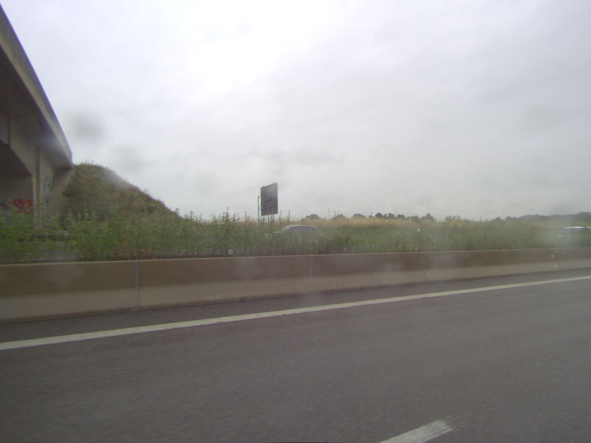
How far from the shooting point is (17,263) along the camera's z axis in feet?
20.6

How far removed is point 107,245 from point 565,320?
314 inches

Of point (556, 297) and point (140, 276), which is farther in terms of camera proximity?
point (556, 297)

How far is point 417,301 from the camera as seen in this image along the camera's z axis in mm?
7034

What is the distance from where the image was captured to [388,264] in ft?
30.1

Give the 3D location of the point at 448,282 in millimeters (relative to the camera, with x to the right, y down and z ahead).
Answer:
(4079, 1553, 9573)

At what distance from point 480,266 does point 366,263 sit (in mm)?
4384

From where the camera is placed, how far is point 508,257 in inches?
460

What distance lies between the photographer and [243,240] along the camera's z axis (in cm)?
835

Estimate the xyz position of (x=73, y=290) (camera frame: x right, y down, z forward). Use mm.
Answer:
(-3522, 1059, 5879)

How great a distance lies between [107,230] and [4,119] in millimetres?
17499

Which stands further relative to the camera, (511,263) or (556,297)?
(511,263)

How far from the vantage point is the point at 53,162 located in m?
32.0

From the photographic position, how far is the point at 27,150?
23.9 metres

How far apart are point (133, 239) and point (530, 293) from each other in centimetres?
842

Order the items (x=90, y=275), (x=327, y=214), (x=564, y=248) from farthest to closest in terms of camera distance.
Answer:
(x=327, y=214)
(x=564, y=248)
(x=90, y=275)

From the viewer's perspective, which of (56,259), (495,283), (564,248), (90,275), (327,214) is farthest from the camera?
(327,214)

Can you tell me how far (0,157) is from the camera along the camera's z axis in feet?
68.9

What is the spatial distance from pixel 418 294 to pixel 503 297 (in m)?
1.75

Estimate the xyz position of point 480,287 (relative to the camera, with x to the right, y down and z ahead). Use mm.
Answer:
(4461, 1541, 8648)

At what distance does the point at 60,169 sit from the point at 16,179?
349 inches

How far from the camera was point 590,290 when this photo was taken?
832cm

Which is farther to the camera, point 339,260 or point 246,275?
point 339,260
